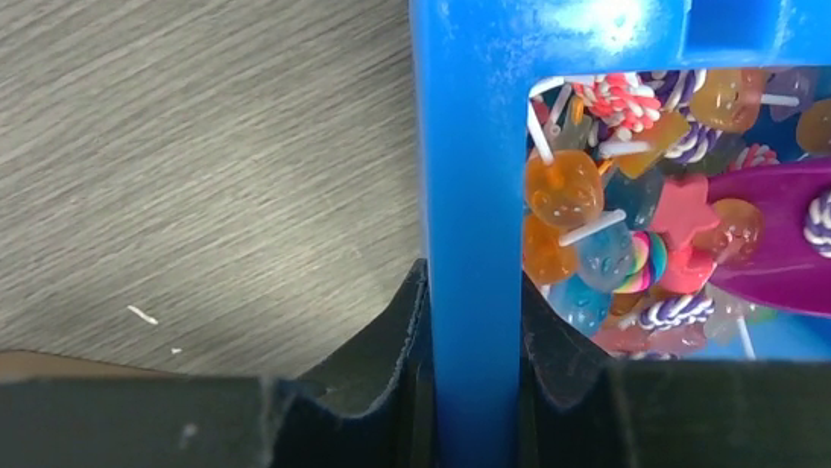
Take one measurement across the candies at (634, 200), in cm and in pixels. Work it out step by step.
Actual span ≈ 1.7 cm
Endpoints: (634, 178), (634, 230)
Apparent span = 230 − 178 = 52 px
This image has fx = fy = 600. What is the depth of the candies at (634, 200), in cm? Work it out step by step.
Distance = focal length × actual span / apparent span = 600 × 1.7 / 52 = 19.6 cm
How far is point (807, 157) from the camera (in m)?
0.216
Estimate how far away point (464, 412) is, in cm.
9.4
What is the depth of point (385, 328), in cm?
9.8
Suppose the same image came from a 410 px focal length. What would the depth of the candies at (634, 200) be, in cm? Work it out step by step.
Distance = focal length × actual span / apparent span = 410 × 1.7 / 52 = 13.4 cm
